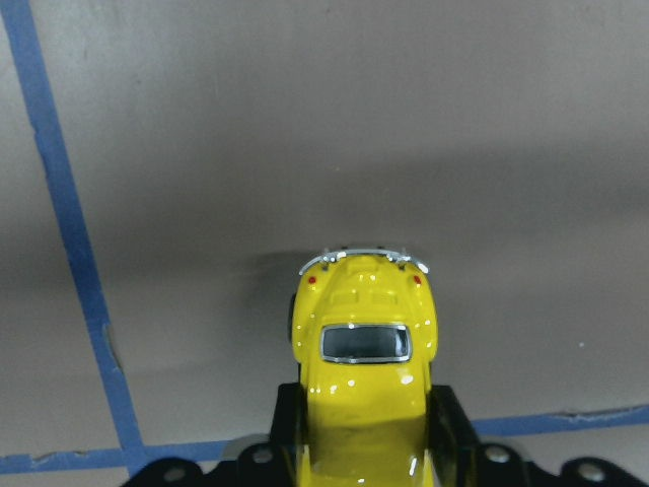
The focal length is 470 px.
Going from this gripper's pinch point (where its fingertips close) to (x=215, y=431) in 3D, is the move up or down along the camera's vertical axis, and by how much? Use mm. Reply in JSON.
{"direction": "down", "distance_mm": 23}

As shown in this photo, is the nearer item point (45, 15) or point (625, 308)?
point (45, 15)

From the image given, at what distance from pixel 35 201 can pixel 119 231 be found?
3.2cm

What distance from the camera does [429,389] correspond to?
14.3cm

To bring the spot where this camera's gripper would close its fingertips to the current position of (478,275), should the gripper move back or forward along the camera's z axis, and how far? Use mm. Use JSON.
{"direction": "forward", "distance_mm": 22}

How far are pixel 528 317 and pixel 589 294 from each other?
0.081ft

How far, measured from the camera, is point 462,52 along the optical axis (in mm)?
158

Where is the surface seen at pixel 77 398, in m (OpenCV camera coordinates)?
(-0.106, 0.065, 0.199)

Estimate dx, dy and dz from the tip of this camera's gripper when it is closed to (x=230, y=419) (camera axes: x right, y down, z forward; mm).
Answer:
(-54, 17, 42)

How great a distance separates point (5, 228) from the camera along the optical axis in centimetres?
17.7

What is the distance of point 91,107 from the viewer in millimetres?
164

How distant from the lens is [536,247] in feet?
0.586

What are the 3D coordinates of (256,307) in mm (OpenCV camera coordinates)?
(-28, 25, 186)

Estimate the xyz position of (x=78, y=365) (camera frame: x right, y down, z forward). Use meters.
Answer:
(-0.103, 0.050, 0.194)

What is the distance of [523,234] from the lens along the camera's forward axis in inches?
6.97

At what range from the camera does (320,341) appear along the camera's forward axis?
0.141 m

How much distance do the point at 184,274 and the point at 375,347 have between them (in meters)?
0.084

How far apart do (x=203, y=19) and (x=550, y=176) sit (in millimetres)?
132

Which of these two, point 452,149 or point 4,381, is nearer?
point 452,149

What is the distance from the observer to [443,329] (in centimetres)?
18.9

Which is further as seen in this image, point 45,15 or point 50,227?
point 50,227

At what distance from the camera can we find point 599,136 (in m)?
0.166

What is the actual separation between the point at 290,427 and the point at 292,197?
82 millimetres

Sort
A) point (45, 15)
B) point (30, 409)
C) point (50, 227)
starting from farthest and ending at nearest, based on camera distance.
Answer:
1. point (30, 409)
2. point (50, 227)
3. point (45, 15)

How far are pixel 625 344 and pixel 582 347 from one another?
1.7cm

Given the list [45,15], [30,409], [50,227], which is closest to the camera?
[45,15]

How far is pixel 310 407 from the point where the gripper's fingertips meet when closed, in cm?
2.9
